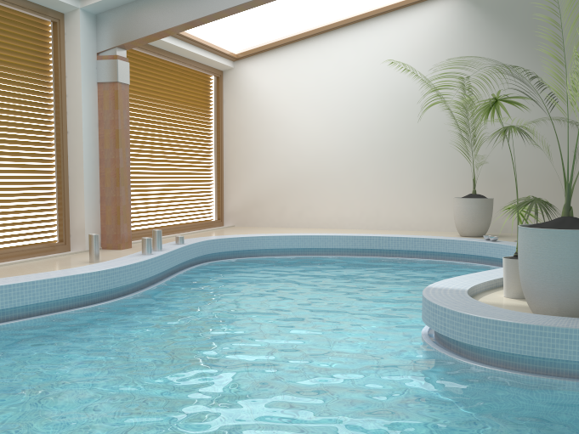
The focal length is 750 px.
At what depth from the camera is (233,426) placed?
12.2 ft

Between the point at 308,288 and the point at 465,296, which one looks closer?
the point at 465,296

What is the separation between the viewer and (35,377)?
462 cm

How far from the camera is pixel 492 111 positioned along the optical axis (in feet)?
21.5

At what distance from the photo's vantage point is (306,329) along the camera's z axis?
6129mm

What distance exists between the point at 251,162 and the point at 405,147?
3.01 m

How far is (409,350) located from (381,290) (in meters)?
2.84

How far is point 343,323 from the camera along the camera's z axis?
6.38m

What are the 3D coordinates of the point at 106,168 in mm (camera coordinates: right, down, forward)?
(-2413, -636, 10030)

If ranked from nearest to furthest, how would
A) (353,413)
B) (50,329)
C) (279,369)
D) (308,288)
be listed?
(353,413) < (279,369) < (50,329) < (308,288)

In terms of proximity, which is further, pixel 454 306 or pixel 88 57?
pixel 88 57

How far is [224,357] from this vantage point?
202 inches

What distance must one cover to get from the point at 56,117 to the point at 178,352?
17.4ft

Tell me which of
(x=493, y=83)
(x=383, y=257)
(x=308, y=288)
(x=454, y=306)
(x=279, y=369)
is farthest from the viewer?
(x=493, y=83)

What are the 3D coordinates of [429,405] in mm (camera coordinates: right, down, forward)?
(767, 1031, 4064)

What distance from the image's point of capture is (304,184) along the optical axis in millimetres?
14406

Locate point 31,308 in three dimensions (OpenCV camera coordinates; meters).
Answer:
(-2.27, 0.81, 6.63)

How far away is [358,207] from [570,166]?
378 cm

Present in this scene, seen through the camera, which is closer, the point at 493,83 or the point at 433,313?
the point at 433,313

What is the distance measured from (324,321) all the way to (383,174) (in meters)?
7.83

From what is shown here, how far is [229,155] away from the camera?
14.8 meters

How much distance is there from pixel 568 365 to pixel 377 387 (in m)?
1.25

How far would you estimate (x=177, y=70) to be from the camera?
1348cm
